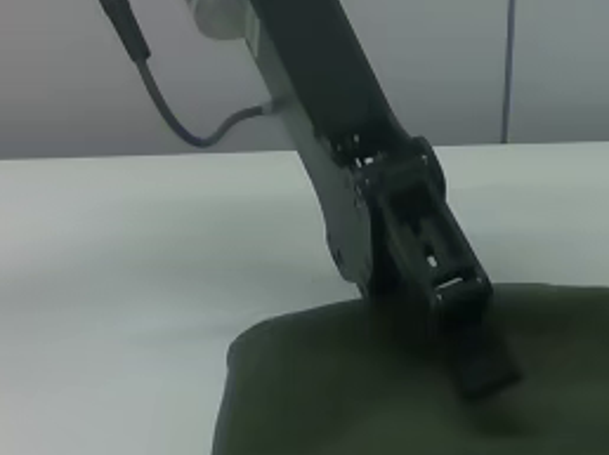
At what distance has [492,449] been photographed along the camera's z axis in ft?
1.473

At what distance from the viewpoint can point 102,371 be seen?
1.717 ft

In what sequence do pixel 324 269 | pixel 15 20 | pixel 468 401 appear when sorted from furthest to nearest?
pixel 15 20
pixel 324 269
pixel 468 401

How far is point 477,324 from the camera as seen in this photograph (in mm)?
492

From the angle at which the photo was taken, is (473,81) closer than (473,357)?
No

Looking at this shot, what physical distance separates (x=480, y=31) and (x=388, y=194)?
36.6 cm

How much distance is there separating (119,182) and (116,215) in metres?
0.047

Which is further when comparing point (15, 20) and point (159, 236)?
point (15, 20)

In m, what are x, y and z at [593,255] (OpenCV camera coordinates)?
(0.129, 0.012, 0.629)

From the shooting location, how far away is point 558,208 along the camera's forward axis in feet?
2.255

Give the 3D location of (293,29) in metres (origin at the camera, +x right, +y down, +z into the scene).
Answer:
(-0.003, -0.067, 0.491)

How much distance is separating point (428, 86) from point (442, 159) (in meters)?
0.082

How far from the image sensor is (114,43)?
0.798m

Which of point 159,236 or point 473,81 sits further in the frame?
point 473,81

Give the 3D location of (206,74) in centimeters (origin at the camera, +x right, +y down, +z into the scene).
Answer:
(-5.4, -8.6, 81.2)

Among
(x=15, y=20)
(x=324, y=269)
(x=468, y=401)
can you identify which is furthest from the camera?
(x=15, y=20)

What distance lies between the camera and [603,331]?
1.751 feet

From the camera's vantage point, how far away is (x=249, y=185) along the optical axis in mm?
719

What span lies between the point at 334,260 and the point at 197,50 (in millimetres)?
230

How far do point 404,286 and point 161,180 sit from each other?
228 millimetres

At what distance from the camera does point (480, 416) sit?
47.3 cm

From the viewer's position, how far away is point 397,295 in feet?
1.756
